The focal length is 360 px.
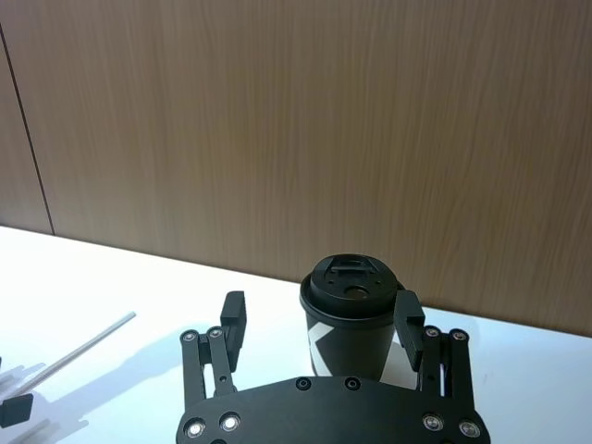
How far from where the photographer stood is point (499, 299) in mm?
420

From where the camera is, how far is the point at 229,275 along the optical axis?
1.690ft

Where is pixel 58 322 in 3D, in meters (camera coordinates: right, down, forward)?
(-0.278, 0.116, 0.418)

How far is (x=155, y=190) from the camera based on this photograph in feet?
1.704

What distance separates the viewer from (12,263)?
0.540 m

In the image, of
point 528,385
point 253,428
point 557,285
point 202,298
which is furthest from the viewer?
point 202,298

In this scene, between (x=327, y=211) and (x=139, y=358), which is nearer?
(x=139, y=358)

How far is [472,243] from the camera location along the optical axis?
0.407m

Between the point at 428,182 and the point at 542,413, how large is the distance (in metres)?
0.236

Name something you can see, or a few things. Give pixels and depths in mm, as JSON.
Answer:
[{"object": "cup", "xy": [351, 319], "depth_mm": 271}]

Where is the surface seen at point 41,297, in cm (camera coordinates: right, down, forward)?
(-33.1, 9.7, 46.4)

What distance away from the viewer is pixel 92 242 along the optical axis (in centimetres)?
60.0

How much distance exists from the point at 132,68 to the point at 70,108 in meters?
0.129

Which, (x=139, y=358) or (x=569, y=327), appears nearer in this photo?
(x=139, y=358)

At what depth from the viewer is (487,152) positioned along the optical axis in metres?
0.368

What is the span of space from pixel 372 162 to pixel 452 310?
0.208m

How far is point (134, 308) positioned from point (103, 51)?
1.082 feet

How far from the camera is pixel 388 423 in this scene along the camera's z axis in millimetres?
102
